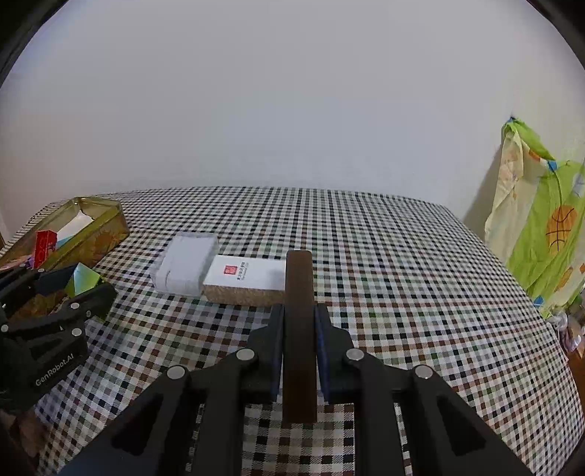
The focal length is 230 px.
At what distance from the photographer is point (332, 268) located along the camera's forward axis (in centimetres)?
24.0

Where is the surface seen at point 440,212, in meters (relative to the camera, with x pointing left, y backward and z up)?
(-0.321, -0.421, 0.060)

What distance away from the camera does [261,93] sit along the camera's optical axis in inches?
13.72

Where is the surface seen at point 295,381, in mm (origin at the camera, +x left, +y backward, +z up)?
(-1, -88, -64)

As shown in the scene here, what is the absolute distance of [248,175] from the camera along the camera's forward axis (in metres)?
0.43

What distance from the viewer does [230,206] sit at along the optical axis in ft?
1.18

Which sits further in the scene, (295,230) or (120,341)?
(295,230)

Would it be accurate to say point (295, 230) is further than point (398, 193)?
No

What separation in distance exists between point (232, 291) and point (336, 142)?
13.46 inches

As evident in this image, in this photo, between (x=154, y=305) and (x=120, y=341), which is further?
(x=154, y=305)

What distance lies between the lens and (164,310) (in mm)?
172

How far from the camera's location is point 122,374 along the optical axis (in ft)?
0.37

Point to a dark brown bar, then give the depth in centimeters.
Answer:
(300, 330), 10.3 centimeters

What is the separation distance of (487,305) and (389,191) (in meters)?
0.31

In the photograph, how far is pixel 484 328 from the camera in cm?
16.4

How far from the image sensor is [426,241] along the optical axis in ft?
1.00

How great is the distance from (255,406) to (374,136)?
1.457 feet

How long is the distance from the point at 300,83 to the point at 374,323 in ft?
1.27
